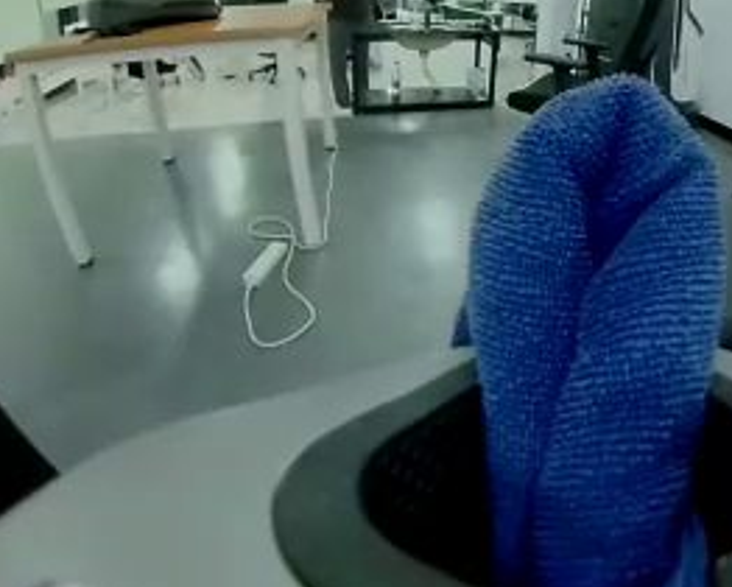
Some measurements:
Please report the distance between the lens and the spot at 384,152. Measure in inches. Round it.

87 in

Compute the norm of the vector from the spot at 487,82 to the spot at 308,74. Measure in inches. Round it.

93 in

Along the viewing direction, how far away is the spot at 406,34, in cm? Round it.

238 cm

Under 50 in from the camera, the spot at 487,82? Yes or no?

No

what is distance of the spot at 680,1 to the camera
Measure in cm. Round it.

143 cm

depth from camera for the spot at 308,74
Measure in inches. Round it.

168 in

